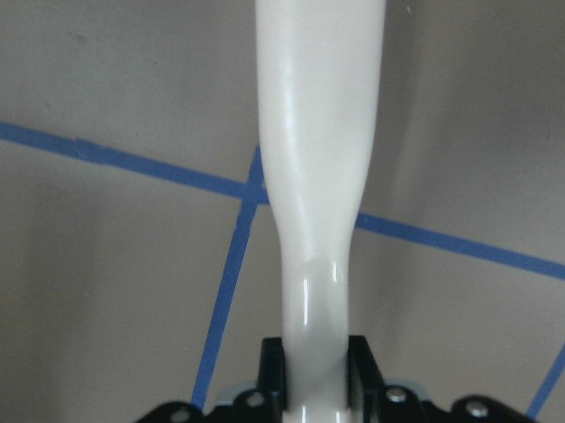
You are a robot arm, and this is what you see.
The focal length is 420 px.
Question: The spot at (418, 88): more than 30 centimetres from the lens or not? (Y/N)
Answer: N

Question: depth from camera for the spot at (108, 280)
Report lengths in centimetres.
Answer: 26 centimetres

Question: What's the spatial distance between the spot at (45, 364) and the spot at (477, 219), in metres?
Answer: 0.29 metres

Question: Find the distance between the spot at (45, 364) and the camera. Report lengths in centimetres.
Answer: 27 centimetres

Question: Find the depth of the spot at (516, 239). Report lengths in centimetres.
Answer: 26 centimetres

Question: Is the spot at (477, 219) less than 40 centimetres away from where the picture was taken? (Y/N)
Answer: Y

